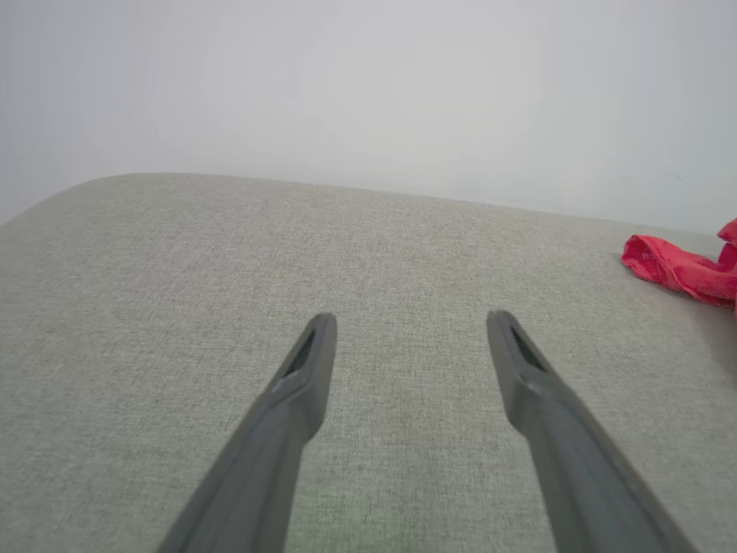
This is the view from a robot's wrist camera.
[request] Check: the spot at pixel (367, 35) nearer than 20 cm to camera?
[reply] no
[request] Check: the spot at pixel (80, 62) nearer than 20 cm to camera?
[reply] no
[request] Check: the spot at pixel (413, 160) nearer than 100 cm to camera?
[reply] yes
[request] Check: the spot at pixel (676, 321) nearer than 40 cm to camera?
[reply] yes
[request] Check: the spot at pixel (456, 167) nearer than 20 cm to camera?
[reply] no
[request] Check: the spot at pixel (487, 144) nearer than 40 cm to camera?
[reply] no
